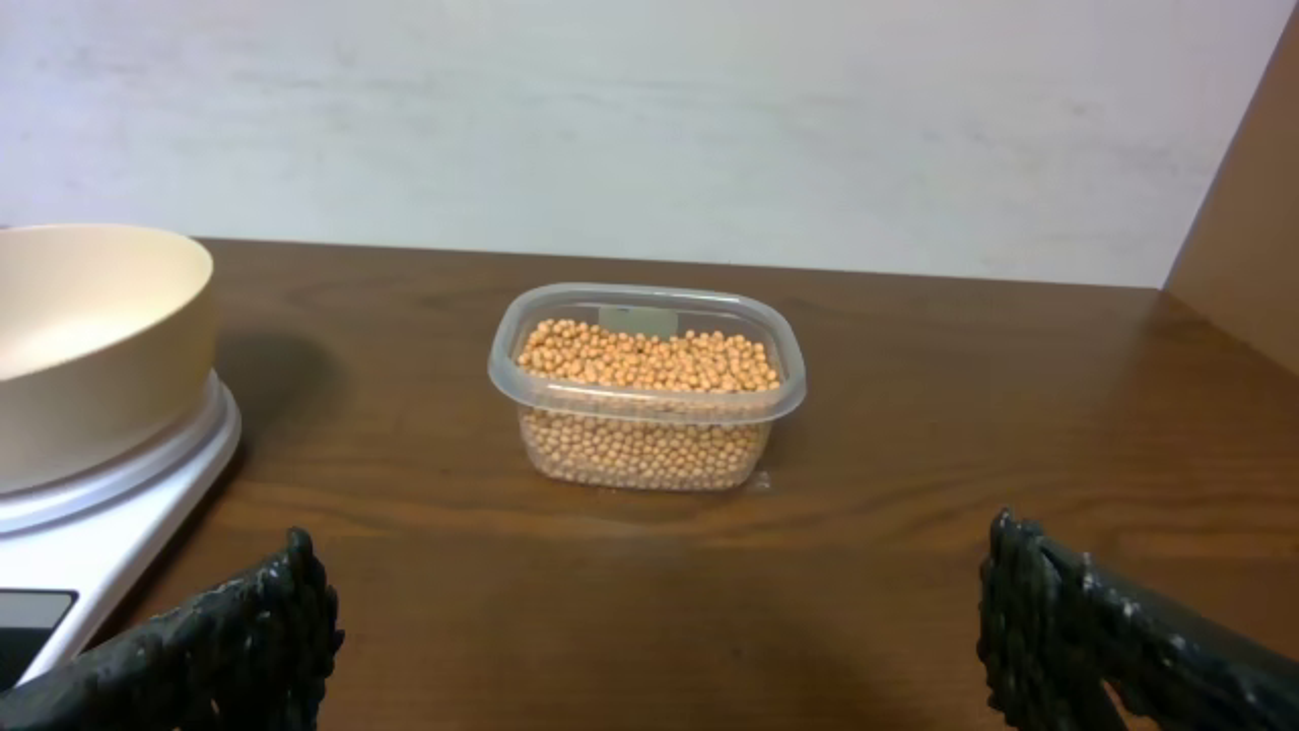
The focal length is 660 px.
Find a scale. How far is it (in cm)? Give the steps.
Location: (88, 526)
Edges: (46, 484), (146, 564)
Span in pixels = sqrt((146 - 46)**2 + (564 - 484)**2) = 128 px
Actual span ~ 5.0 cm
Depth = focal length * actual span / span in pixels = 660 * 5.0 / 128 = 25.8 cm
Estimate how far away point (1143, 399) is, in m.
0.458
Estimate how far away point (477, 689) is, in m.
0.251
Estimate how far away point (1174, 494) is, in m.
0.370
